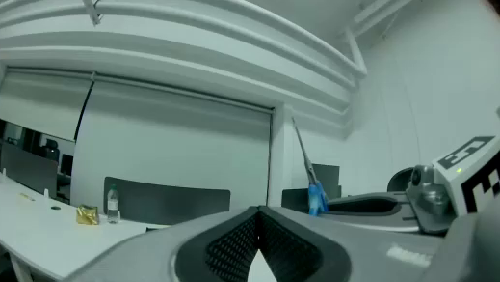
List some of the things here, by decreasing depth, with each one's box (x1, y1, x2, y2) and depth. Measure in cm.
- gray desk divider: [313, 164, 341, 200], 120.3 cm
- white roller blind: [71, 81, 271, 208], 100.6 cm
- gray desk divider: [103, 177, 230, 225], 70.5 cm

